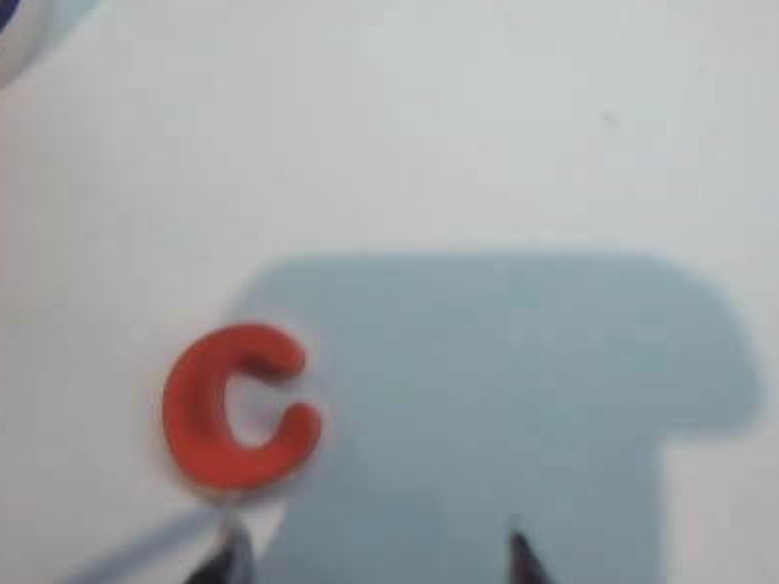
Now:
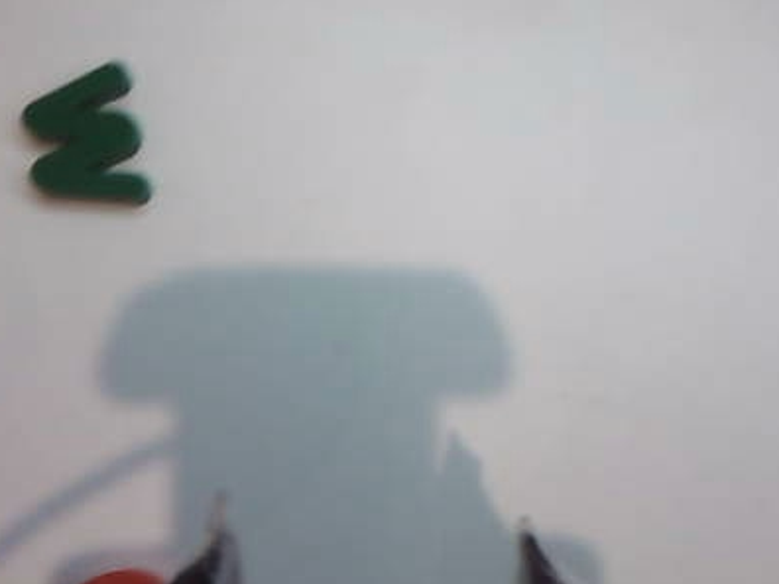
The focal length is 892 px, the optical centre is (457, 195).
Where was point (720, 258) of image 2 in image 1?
out of view
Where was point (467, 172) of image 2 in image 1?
out of view
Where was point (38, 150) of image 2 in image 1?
out of view
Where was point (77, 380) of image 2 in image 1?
[281, 142]
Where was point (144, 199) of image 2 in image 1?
out of view
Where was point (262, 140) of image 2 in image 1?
out of view
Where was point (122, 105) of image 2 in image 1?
out of view
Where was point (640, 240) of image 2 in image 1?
out of view
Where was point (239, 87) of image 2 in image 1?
out of view
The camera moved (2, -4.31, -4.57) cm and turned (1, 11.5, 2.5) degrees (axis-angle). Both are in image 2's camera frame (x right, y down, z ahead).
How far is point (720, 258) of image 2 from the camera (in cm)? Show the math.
In image 1: out of view, so can't triangulate
Depth ≈ 21.3 cm
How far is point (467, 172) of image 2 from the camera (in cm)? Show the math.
In image 1: out of view, so can't triangulate
Depth ≈ 21.2 cm
